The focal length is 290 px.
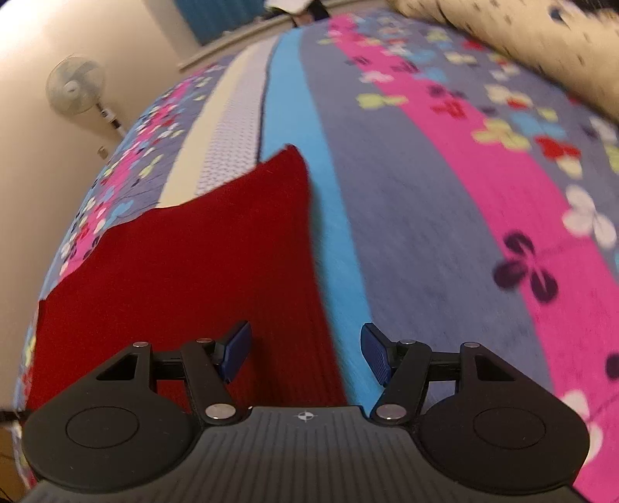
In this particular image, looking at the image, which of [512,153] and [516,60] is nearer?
[512,153]

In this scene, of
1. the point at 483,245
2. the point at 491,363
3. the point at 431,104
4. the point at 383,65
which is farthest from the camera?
the point at 383,65

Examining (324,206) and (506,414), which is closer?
(506,414)

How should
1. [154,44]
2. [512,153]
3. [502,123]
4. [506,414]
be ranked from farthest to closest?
[154,44]
[502,123]
[512,153]
[506,414]

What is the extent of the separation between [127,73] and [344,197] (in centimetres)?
209.1

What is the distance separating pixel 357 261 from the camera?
0.240 m

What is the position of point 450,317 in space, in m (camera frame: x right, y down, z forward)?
(0.103, 0.042, 0.186)

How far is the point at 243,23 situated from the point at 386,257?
255.5cm

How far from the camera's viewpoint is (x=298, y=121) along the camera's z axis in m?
0.432

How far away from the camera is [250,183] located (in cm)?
29.5

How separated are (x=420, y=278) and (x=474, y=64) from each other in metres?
0.519

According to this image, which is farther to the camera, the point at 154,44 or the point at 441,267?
the point at 154,44

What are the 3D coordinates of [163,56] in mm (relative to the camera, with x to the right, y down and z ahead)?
(-967, -1367, 1434)

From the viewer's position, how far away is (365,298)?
0.218 metres

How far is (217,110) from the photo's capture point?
63.1cm

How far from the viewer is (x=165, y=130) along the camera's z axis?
71.5cm

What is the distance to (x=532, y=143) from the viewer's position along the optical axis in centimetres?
25.0

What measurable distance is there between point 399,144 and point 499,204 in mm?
143

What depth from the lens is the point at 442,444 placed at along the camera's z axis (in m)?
0.044

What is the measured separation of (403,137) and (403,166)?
62mm

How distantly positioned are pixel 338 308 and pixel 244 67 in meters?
0.969

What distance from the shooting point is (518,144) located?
25.5 centimetres

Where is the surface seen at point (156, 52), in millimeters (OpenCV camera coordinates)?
(-1004, -1388, 1387)
